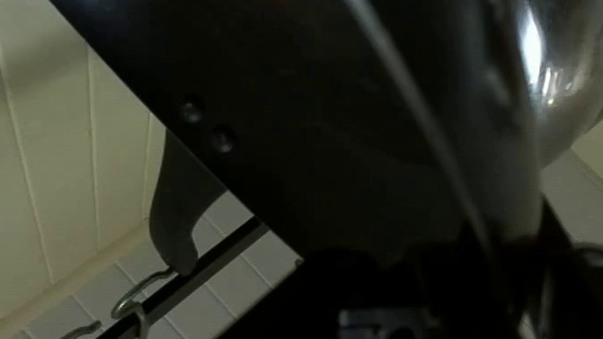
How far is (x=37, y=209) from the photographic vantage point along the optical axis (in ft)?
2.750

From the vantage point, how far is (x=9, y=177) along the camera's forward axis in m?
0.731

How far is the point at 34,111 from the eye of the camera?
66.9 cm

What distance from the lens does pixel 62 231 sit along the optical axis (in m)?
0.946

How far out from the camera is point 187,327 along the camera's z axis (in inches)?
43.60

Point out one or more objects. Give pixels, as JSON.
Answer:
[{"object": "grey handle", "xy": [181, 206]}, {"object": "dark pan", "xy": [94, 4]}]

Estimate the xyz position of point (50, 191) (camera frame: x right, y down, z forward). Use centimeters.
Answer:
(-29.4, 2.6, 82.3)

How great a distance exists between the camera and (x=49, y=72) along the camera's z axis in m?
0.635

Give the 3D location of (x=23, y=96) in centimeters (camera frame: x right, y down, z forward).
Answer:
(-25.1, -6.7, 63.7)

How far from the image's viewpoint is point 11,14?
0.541m

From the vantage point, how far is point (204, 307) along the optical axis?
1124 millimetres

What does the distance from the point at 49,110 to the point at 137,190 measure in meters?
0.344
